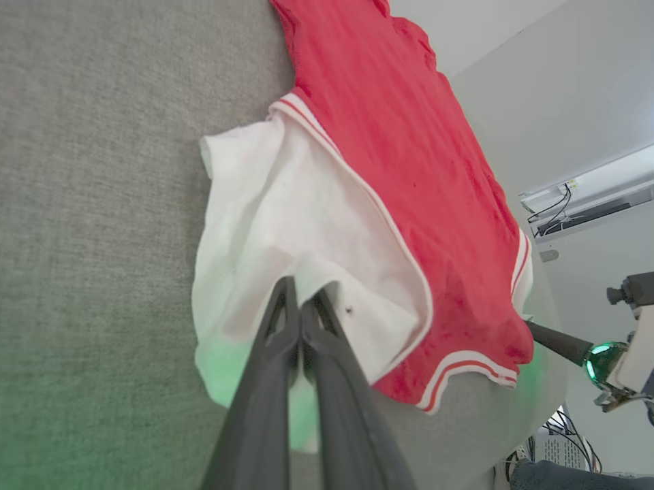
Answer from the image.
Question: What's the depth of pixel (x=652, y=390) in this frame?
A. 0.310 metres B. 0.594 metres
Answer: A.

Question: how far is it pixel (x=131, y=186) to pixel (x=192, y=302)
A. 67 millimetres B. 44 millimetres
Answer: B.

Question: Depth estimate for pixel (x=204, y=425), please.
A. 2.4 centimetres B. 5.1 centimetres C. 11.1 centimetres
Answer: C.

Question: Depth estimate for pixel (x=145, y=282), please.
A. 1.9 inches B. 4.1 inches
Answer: B.

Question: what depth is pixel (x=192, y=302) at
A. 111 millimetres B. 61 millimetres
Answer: A.

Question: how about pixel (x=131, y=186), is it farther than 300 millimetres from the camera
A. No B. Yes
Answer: A.

